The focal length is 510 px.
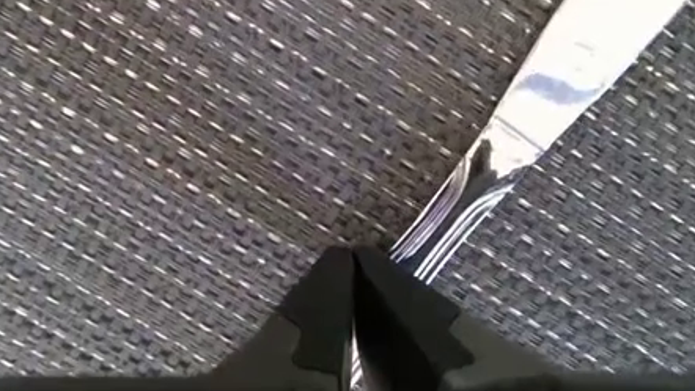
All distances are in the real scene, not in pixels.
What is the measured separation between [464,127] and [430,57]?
0.017 meters

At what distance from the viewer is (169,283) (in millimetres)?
115

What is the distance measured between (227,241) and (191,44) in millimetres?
43

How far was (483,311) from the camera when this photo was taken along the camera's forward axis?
0.120 metres

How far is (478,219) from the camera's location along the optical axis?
115 millimetres

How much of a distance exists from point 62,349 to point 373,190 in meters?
0.083

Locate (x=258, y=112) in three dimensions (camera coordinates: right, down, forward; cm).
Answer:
(-1.9, -1.8, 10.8)

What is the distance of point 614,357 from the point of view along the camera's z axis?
0.407 ft

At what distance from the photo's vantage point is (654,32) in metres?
0.107

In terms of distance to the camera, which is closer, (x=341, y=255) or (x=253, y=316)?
(x=341, y=255)

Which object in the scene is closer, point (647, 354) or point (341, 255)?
point (341, 255)

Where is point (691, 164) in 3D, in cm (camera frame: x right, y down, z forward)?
(7.3, -0.7, 11.4)

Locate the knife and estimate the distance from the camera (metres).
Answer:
(596, 8), 0.106 metres

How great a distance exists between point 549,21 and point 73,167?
10.6 centimetres

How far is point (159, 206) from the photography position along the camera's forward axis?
112 millimetres

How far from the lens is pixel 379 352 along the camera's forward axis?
0.084 metres

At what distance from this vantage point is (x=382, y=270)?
9.1 centimetres
